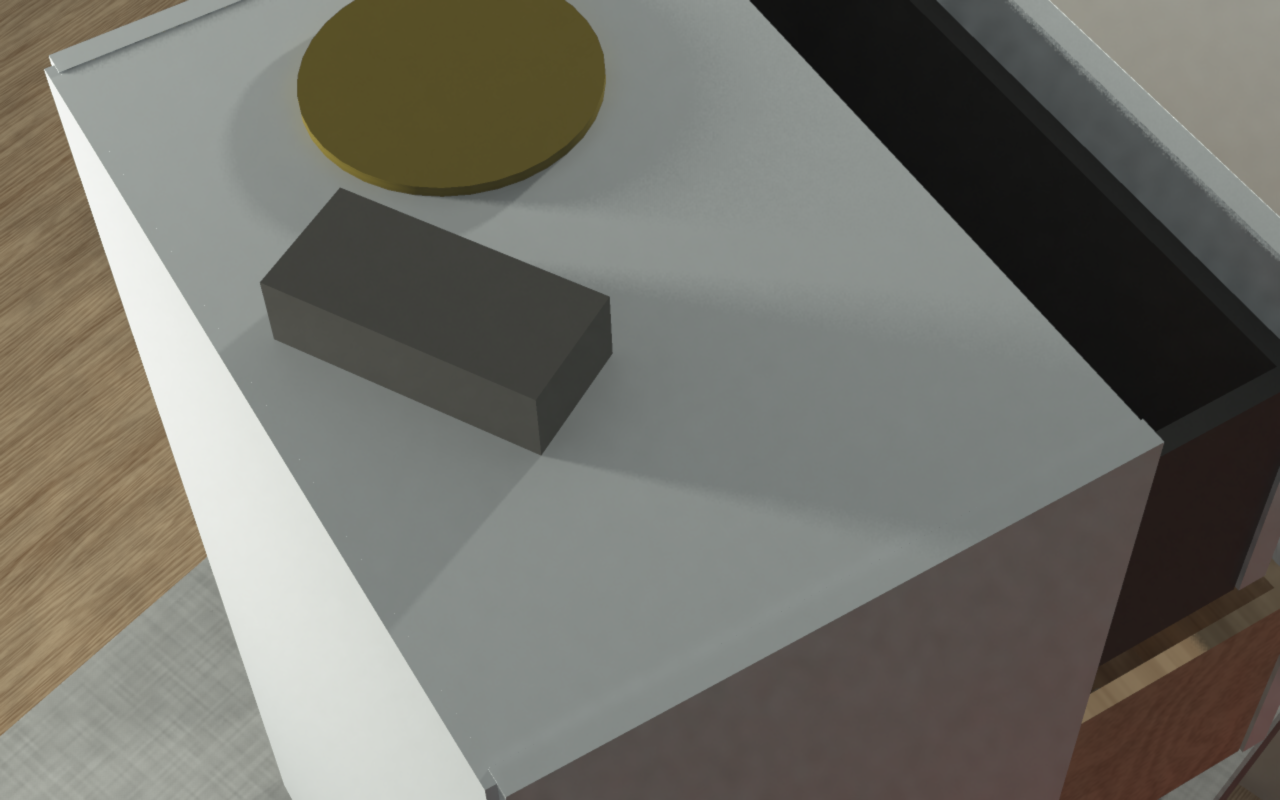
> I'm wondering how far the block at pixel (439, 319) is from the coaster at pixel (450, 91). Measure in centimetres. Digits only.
11.4
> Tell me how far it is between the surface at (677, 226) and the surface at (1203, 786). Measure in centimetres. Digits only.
57.2
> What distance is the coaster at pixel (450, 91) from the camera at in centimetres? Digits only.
67.5
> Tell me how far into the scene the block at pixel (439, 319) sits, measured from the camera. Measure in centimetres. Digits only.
59.0
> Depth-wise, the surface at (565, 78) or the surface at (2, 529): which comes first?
surface at (565, 78)
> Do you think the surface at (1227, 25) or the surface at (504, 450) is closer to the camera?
surface at (504, 450)
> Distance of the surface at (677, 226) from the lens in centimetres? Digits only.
64.4
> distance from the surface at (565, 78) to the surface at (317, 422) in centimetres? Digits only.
14.9
